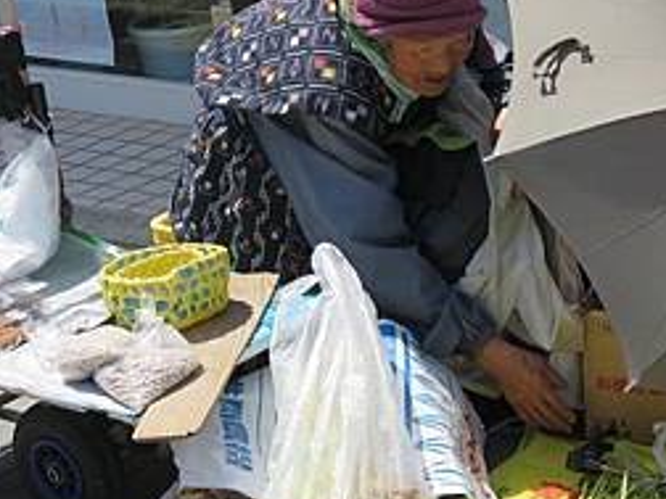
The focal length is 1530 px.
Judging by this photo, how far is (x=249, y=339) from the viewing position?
3.64 metres

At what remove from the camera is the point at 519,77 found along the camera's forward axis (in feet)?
11.6

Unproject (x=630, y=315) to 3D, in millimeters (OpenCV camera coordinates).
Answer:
(650, 145, 3303)

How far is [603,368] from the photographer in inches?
151

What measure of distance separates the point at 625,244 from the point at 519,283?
1.65 feet

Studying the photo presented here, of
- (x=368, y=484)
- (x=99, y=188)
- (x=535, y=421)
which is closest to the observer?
(x=368, y=484)

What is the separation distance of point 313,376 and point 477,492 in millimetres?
461

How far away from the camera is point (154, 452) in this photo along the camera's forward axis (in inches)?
159

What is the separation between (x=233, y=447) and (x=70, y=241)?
1142 millimetres

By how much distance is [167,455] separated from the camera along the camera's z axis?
4.09 metres

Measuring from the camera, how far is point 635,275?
3.32 metres

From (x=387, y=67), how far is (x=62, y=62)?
4.51 meters

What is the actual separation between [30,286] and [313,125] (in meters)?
0.97

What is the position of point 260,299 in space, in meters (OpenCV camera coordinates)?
(-0.18, 0.12, 3.80)

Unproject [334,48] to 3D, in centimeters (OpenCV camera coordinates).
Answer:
(0, -49, 375)

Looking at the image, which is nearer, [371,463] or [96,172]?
[371,463]

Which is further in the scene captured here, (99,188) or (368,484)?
(99,188)

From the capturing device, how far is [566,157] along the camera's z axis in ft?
11.1

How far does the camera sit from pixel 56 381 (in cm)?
366

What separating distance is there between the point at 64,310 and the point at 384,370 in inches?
38.8

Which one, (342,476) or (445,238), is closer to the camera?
(342,476)

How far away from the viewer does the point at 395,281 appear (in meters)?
3.74

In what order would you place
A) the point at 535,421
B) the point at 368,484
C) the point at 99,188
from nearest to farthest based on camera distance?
the point at 368,484 → the point at 535,421 → the point at 99,188
